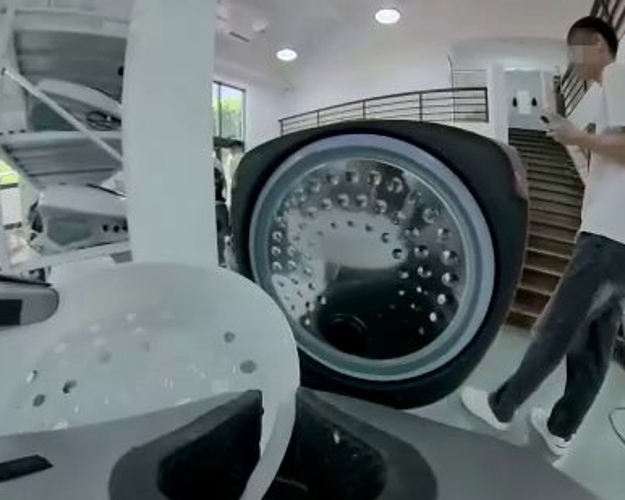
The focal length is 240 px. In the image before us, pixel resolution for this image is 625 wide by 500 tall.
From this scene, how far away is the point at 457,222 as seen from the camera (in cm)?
16.4

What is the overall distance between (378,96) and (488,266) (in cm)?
645.2

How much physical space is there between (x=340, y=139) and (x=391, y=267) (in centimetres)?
10.9

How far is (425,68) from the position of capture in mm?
4547

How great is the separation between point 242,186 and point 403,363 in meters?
0.232

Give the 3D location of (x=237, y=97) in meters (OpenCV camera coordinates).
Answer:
(-1.932, -4.213, 5.948)

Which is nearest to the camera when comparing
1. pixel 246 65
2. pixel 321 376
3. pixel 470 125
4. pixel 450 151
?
pixel 450 151

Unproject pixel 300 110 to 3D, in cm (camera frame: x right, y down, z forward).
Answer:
(-25.7, -389.5, 640.3)

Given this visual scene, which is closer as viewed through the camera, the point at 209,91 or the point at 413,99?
the point at 209,91

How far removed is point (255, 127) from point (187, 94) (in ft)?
21.002

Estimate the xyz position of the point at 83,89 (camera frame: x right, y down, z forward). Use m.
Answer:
(-0.804, -0.621, 0.581)

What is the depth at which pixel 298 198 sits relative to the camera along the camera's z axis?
0.733ft

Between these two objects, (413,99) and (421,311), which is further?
(413,99)

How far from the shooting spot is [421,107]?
4843 millimetres

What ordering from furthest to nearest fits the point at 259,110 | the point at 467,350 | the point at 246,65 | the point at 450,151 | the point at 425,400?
the point at 259,110
the point at 246,65
the point at 425,400
the point at 467,350
the point at 450,151

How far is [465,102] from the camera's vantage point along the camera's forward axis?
4335 mm

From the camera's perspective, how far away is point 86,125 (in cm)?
59.9

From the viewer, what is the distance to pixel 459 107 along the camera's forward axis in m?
4.460

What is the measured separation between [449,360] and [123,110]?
39.34 inches

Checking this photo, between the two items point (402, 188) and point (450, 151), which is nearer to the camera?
point (450, 151)

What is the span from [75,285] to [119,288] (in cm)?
3.6

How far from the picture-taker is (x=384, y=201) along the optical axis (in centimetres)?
18.9

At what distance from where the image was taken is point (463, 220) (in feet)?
0.525
